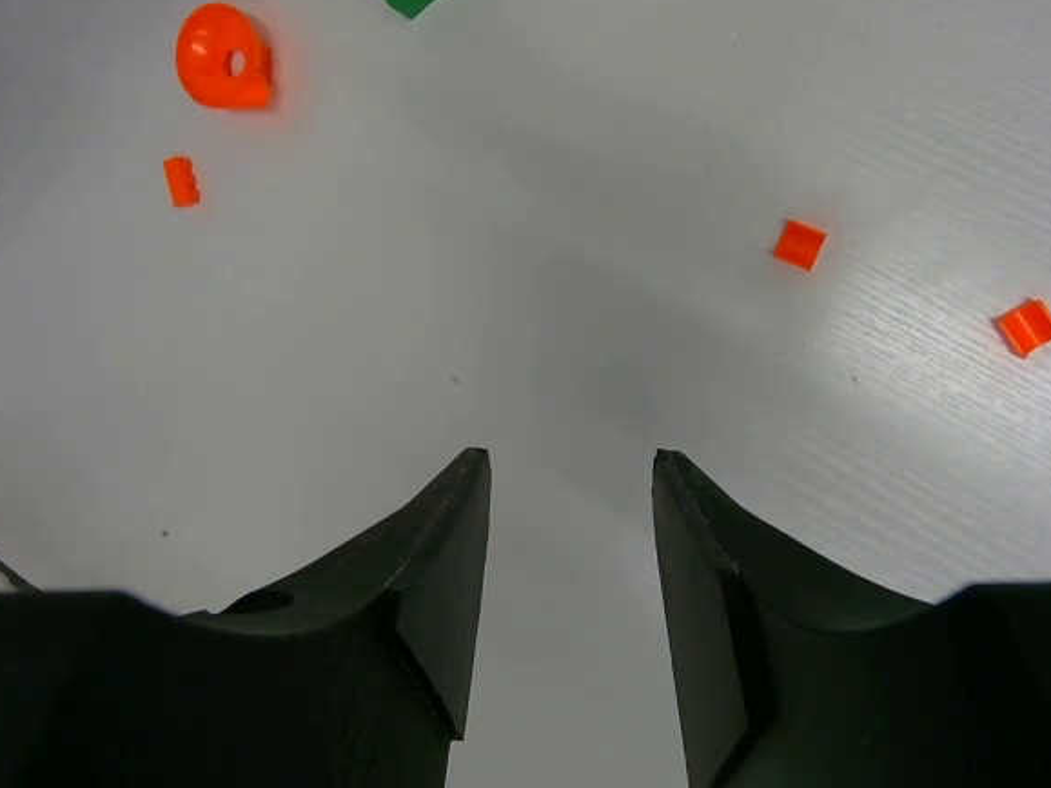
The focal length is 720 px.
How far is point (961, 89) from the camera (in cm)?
26.1
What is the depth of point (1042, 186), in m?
0.257
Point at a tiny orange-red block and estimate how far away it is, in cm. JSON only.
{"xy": [1028, 325], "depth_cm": 26.0}
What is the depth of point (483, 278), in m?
0.323
